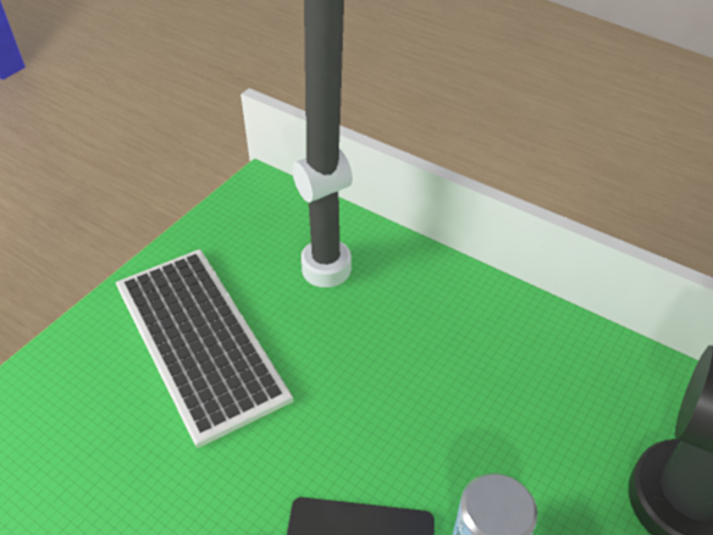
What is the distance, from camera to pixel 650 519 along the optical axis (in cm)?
79.8

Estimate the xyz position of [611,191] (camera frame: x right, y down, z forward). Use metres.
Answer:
(0.785, -0.235, 2.288)

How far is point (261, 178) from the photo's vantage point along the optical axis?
4.015 feet

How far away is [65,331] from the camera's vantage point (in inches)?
39.53

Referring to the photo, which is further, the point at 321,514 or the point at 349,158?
the point at 349,158

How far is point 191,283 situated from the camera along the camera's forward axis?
1.041 metres

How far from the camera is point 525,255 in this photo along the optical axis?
1036 millimetres

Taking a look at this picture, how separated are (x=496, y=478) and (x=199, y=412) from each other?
1.211 ft

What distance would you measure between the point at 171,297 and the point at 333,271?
229 mm

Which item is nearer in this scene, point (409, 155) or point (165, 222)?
point (409, 155)

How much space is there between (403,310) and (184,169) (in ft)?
4.984

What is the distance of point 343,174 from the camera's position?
36.67 inches

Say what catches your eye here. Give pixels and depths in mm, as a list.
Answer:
- keyboard (203, 347): 965 mm
- can (493, 520): 708 mm

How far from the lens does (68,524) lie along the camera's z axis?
32.19 inches

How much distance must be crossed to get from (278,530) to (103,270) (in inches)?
56.09

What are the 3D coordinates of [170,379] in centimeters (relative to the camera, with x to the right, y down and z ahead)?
(-23.7, 14.2, 93.4)

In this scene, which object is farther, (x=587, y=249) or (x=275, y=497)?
(x=587, y=249)

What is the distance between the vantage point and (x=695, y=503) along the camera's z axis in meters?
0.770
